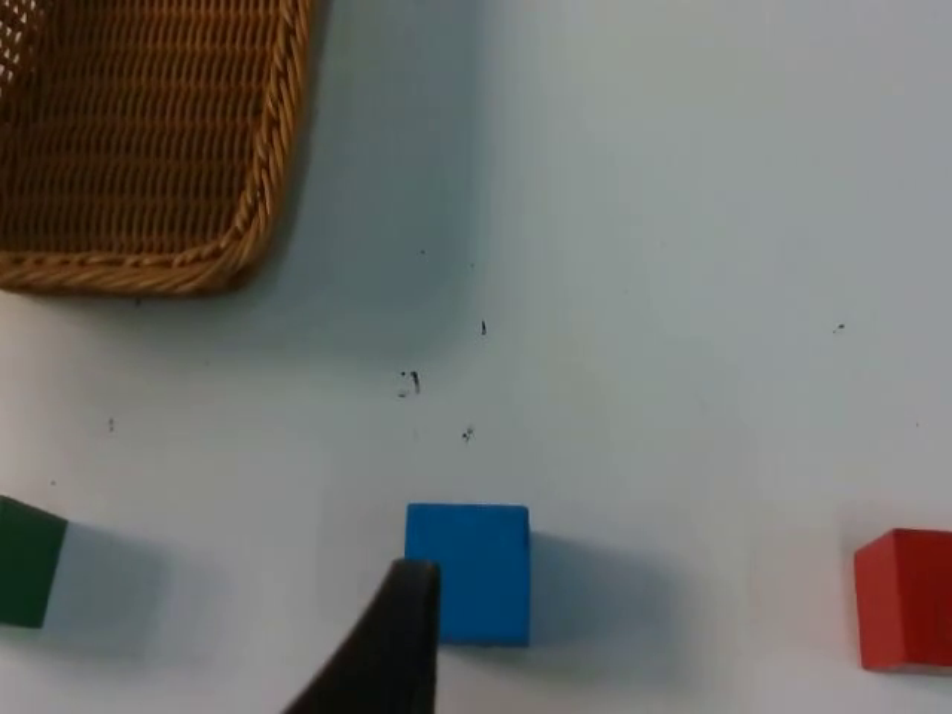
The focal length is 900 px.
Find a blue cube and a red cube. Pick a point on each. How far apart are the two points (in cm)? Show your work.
Blue cube: pixel (469, 573), depth ≈ 35.0 cm
Red cube: pixel (906, 598), depth ≈ 33.2 cm
Difference across the image ≈ 15.8 cm
Depth difference = 35.0 − 33.2 = 1.8 cm
Total distance = √(difference across the image² + depth difference²) = √(15.8² + 1.8²) = 15.9 cm
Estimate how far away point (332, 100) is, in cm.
50.3
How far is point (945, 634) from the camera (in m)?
0.326
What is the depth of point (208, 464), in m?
0.431
